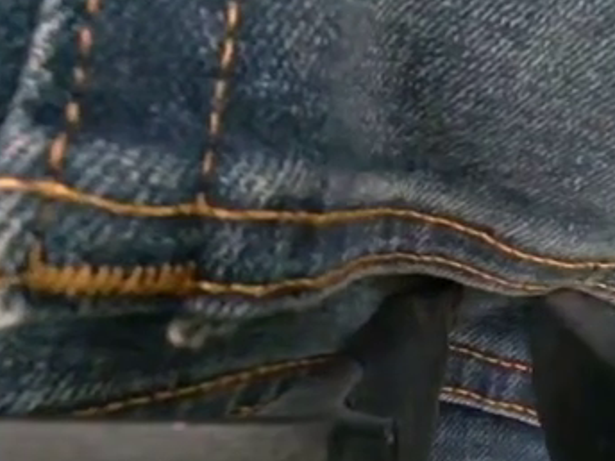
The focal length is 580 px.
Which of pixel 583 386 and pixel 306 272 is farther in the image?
pixel 306 272

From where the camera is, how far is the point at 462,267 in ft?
0.304

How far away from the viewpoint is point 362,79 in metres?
0.085

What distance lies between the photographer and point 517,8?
8.4 cm

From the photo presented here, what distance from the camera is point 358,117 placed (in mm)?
86

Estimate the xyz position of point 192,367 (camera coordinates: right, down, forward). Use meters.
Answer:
(-0.016, 0.019, 0.087)

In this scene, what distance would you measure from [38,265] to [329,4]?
49 mm

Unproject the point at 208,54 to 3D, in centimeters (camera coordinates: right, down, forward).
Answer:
(-1.2, -2.3, 7.6)

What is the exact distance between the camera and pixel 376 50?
8.5 cm

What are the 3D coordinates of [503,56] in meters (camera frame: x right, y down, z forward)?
(0.030, -0.027, 0.086)

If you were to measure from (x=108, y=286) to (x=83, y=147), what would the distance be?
0.68 inches

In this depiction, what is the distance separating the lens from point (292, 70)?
79 mm

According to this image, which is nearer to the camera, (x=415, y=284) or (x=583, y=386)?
(x=583, y=386)

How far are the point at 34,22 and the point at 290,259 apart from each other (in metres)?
0.042

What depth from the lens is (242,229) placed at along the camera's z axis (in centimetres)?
8.1

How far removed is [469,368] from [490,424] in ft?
0.040

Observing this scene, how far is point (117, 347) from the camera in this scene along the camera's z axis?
0.270 feet

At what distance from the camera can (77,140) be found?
0.074m
